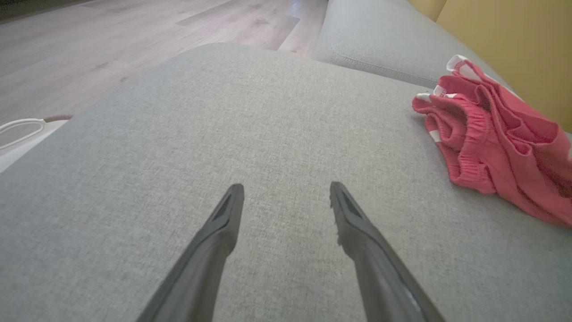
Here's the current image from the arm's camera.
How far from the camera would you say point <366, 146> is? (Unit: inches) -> It's 8.4in away.
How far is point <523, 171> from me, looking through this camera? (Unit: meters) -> Maybe 0.162m.
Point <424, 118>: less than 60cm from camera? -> Yes.
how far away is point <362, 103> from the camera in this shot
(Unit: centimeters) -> The depth is 27.1cm.
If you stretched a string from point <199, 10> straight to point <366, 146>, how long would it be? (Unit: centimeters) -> Estimated: 209.5cm.
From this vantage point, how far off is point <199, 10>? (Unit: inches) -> Somewhere near 67.0in.
